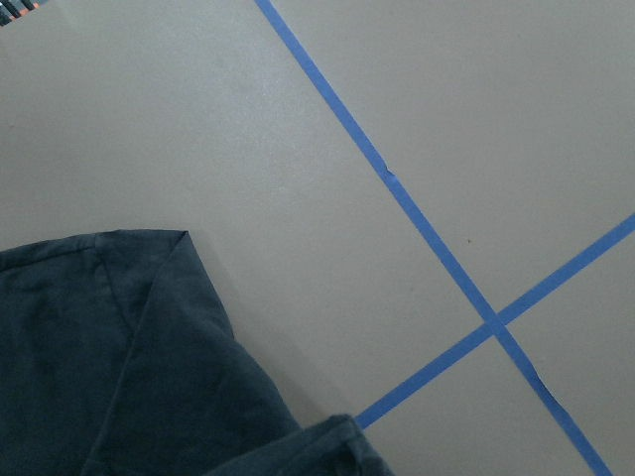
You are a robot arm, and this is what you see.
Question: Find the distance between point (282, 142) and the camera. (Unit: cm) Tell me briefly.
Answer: The camera is 34.7cm from point (282, 142).

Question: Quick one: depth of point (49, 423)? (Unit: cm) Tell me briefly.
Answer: About 30.4cm.

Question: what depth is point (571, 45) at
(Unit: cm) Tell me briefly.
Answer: About 36.6cm.

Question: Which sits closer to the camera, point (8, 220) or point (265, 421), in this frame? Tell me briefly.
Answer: Point (265, 421) is closer to the camera.

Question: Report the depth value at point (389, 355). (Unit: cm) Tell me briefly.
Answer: Approximately 31.7cm.

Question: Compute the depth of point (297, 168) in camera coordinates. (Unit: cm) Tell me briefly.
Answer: Maybe 34.3cm.

